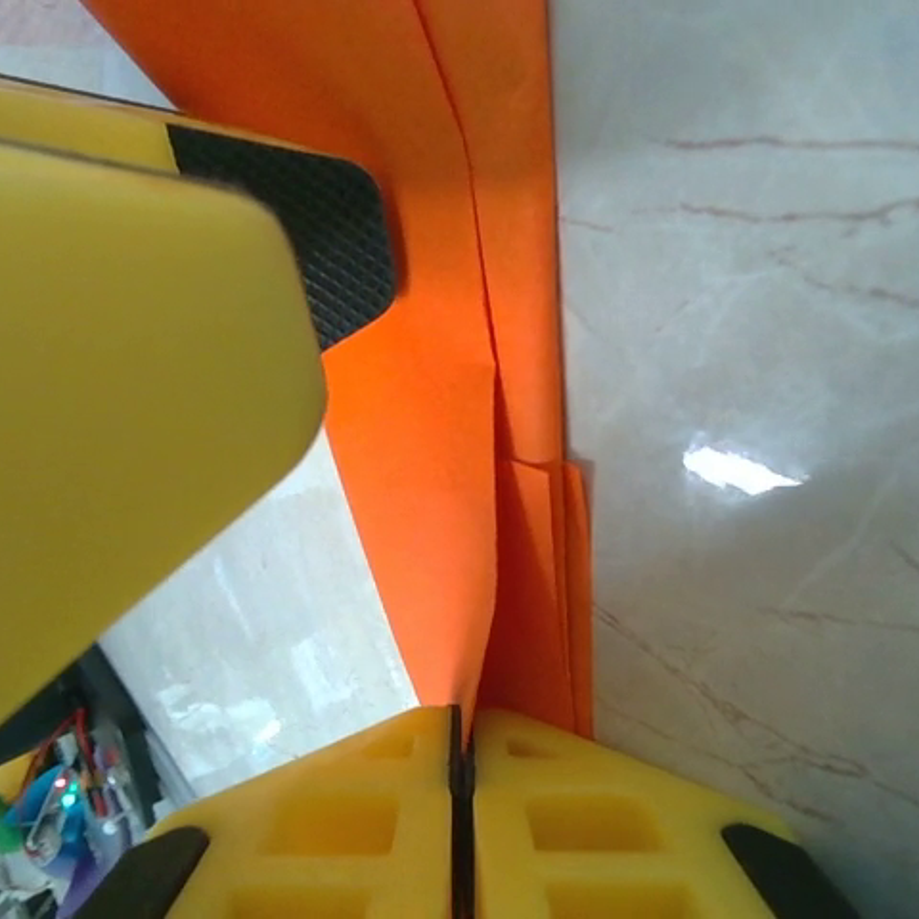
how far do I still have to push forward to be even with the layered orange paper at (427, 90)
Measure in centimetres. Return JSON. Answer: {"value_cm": 0.6}
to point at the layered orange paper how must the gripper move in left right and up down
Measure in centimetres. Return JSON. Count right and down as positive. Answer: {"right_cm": -0.4, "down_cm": -7.3}
